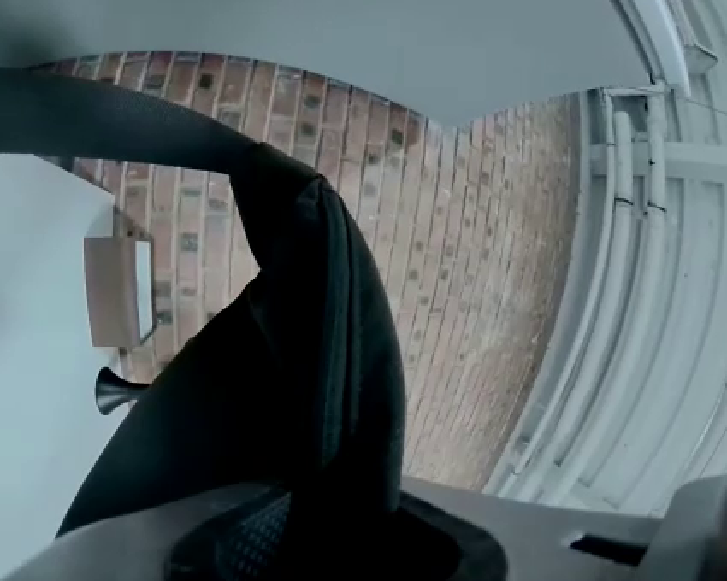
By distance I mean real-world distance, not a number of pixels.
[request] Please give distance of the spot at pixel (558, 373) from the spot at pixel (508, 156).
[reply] Approx. 110cm
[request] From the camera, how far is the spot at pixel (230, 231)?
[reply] Approx. 53cm
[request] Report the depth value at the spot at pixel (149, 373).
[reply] Approx. 47cm
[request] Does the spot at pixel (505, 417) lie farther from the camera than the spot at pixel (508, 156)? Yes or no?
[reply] Yes
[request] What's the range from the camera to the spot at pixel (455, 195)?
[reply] Approx. 80cm
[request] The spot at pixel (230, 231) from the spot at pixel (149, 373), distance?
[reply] Approx. 39cm
